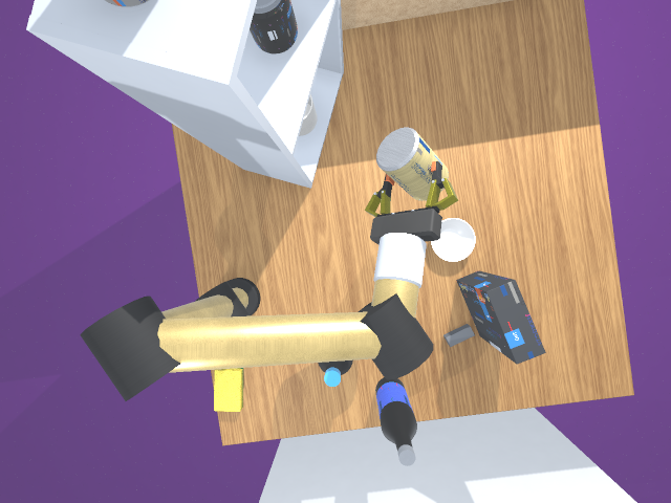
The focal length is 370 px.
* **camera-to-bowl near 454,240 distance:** 38 inches
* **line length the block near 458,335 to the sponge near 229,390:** 24 inches
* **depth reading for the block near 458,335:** 37 inches
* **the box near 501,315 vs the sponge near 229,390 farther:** the sponge
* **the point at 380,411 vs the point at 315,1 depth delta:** 8 inches
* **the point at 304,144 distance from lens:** 37 inches
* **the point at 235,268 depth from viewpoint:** 39 inches
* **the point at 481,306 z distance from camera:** 32 inches
